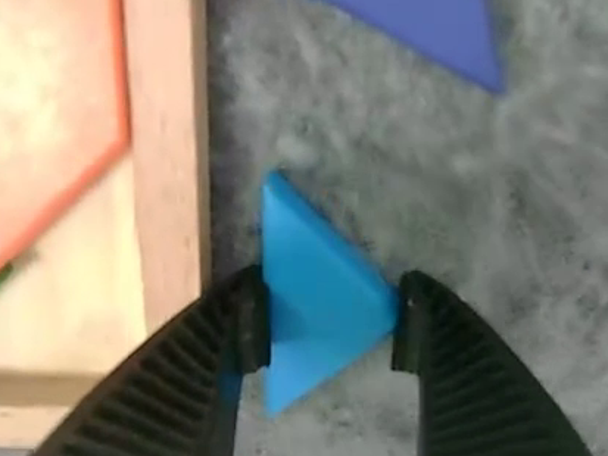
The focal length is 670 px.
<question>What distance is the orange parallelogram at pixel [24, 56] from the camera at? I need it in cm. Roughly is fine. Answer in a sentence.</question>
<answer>The camera is separated from the orange parallelogram at pixel [24, 56] by 11 cm.</answer>
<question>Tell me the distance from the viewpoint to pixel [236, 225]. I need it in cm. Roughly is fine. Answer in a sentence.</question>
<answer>From where the picture was taken, pixel [236, 225] is about 12 cm away.</answer>
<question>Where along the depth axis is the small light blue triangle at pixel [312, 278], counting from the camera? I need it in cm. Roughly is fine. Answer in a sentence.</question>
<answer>The small light blue triangle at pixel [312, 278] lies at roughly 12 cm from the camera.</answer>
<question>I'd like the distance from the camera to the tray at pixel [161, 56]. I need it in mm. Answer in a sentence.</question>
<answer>The camera is separated from the tray at pixel [161, 56] by 102 mm.</answer>
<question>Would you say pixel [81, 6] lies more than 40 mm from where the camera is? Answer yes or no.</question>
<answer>Yes.</answer>
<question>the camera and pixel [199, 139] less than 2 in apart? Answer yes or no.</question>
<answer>No.</answer>
